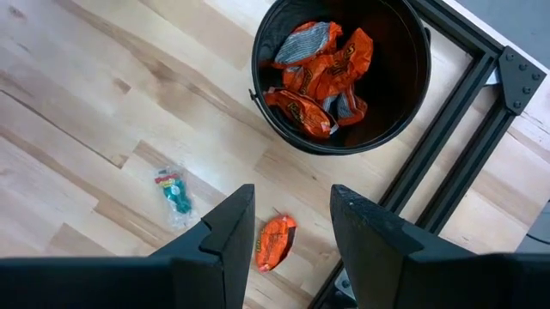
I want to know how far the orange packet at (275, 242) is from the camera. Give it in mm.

324 millimeters

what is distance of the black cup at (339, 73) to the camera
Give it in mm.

284 millimeters

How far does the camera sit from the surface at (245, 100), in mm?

333 millimeters

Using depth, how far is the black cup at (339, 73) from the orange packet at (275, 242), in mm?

200 millimeters

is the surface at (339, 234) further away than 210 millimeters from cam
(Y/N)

N

